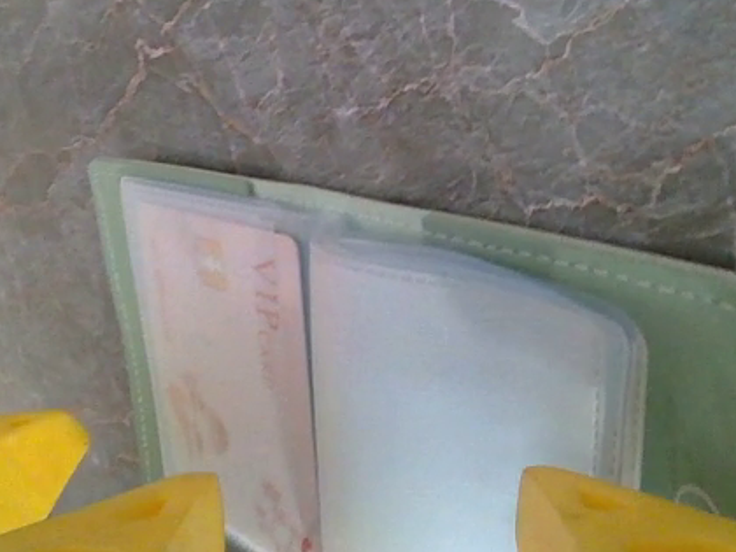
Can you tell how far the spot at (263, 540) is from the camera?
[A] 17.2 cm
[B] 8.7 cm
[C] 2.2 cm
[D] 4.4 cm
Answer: [A] 17.2 cm
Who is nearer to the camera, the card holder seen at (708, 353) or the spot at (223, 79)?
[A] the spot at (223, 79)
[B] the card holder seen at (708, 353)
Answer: [B] the card holder seen at (708, 353)
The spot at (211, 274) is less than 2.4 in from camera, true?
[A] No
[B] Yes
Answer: [A] No
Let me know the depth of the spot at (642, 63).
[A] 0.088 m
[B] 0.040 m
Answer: [A] 0.088 m
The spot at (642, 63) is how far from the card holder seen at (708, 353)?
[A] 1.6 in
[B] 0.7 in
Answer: [A] 1.6 in
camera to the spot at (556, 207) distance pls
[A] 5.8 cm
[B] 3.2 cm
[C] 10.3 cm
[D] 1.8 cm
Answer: [C] 10.3 cm
